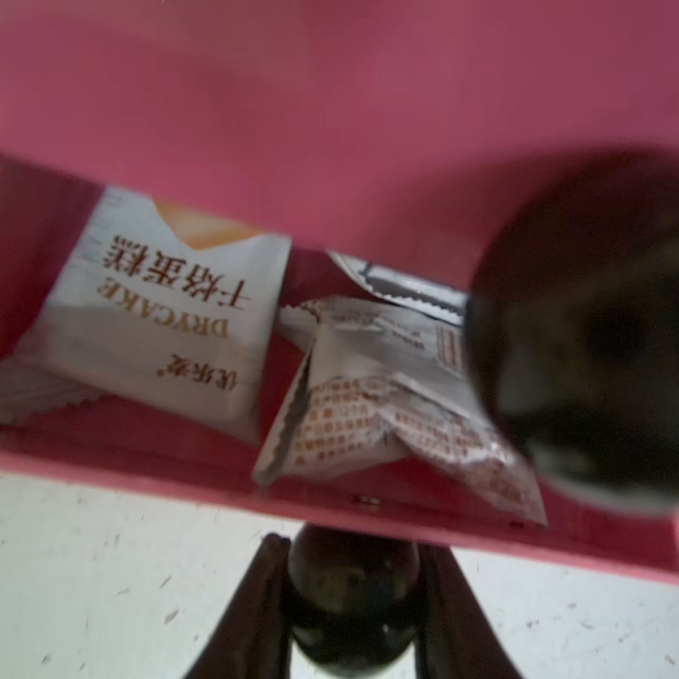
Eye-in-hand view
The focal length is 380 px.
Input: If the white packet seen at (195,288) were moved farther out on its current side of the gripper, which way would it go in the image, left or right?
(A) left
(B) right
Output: A
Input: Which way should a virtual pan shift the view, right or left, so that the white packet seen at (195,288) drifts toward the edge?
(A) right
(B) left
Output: A
